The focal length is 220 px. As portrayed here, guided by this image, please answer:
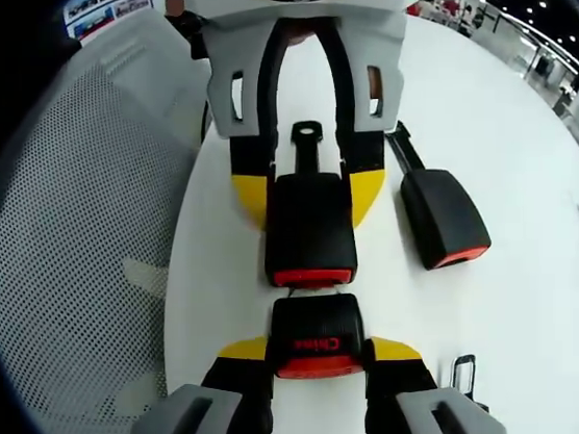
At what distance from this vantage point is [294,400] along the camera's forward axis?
10.6 centimetres

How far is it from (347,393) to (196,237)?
0.524ft

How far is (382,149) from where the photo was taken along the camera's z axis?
0.392ft

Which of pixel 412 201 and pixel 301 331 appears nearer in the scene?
pixel 301 331

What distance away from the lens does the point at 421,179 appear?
0.139 metres

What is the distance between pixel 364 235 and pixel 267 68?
0.418 feet

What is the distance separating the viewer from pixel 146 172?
174 millimetres

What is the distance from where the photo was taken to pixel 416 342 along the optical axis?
0.113 metres

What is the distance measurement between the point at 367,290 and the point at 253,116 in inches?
5.04

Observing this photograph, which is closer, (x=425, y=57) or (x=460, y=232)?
(x=460, y=232)

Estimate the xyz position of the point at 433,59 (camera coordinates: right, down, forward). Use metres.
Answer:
(0.317, -0.378, 0.331)

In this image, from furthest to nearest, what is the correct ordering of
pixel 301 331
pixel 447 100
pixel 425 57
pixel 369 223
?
pixel 425 57
pixel 447 100
pixel 369 223
pixel 301 331

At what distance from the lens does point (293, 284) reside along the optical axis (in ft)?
0.425

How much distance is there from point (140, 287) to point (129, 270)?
1.7cm

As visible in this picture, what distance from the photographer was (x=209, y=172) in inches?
7.79

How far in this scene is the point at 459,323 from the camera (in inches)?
4.44

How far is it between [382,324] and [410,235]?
7.0cm

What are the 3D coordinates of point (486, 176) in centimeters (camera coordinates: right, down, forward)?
(21.7, -5.1, 17.0)

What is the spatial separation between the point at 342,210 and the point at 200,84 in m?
0.254

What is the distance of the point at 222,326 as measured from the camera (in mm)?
134

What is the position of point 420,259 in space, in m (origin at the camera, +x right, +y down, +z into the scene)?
(0.096, 0.031, 0.140)

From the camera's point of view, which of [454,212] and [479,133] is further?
[479,133]

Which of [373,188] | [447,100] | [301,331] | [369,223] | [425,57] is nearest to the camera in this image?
[301,331]
